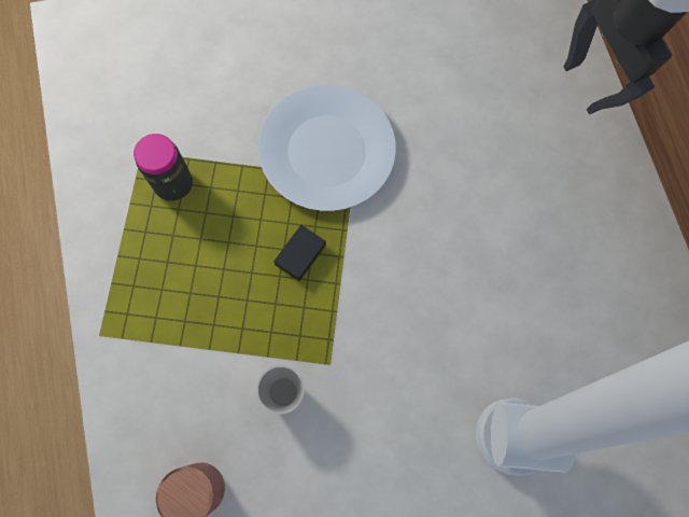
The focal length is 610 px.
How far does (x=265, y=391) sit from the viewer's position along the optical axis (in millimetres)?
899

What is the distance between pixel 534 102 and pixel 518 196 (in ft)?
0.61

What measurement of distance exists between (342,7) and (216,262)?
1.749ft

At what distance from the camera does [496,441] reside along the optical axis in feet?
2.76

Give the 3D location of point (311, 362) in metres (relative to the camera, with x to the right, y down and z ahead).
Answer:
(-0.051, 0.162, 0.944)

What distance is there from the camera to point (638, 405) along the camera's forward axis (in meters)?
0.50

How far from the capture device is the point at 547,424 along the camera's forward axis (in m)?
0.70

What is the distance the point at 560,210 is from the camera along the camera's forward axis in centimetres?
102.9

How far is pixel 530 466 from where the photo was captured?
2.656ft

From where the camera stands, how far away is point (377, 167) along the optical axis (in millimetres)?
1022

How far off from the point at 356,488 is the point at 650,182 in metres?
0.71

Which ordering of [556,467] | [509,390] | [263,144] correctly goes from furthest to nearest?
[263,144] → [509,390] → [556,467]

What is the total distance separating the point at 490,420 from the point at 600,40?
0.73 metres

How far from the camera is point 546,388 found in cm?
94.8

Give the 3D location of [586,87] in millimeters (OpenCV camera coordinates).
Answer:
(437, -309, 1095)

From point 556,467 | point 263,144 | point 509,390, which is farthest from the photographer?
point 263,144

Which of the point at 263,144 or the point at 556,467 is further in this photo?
the point at 263,144

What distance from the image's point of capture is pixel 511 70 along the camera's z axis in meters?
1.10

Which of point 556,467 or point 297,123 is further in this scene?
point 297,123

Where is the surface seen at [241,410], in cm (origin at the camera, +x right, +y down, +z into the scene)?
(-15.7, 23.2, 92.1)

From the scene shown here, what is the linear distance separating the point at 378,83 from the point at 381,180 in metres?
0.20

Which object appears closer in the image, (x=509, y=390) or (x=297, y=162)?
(x=509, y=390)

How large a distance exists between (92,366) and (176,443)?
0.580ft
